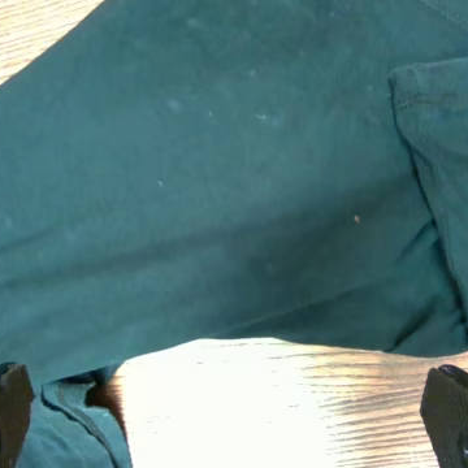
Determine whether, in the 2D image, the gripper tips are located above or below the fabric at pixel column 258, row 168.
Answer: below
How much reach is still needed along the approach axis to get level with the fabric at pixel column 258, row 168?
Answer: about 16.3 centimetres
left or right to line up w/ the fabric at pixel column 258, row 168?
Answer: right
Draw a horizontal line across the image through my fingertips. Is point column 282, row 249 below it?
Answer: no
